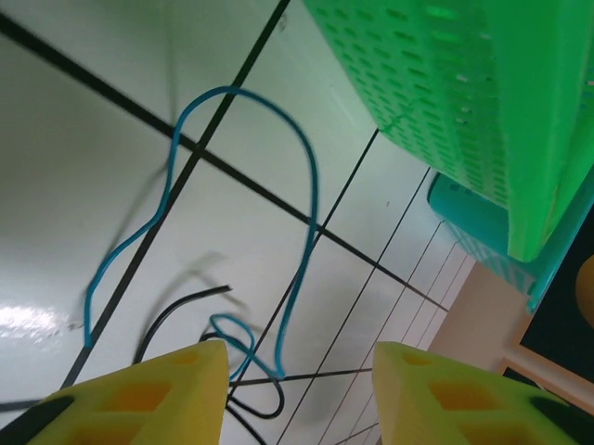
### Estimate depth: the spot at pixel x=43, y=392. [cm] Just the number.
12.1

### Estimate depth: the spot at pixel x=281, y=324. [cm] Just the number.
21.7

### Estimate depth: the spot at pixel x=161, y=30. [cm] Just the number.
10.3

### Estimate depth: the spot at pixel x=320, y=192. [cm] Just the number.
19.4

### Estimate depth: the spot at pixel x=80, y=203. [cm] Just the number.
10.6

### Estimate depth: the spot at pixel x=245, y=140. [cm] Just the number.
14.2

